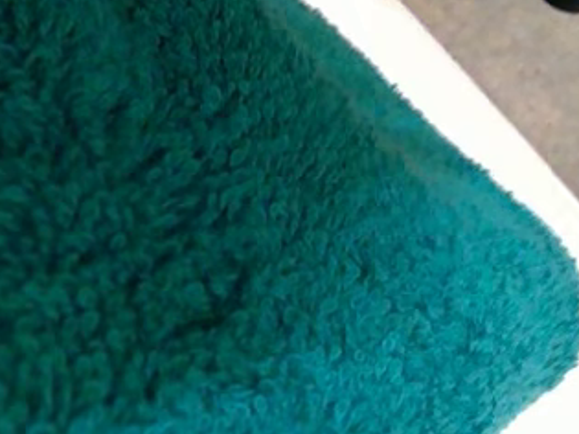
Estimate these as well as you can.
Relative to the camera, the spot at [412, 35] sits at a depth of 660 mm.
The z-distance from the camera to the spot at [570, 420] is 251 mm.
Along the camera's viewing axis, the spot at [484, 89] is 721 mm out.
